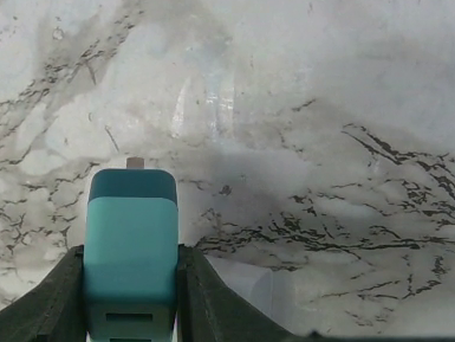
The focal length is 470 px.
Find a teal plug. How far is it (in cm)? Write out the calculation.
Pixel: (130, 234)
Edge pixels: (84, 254), (177, 257)
Apparent size = √((177 − 84)² + (257 − 254)²) = 93 px
True size ≈ 2.5 cm
Depth = focal length × true size / apparent size = 470 × 2.5 / 93 = 12.6 cm
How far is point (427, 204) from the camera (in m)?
0.144
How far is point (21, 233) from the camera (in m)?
0.241
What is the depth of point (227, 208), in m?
0.180
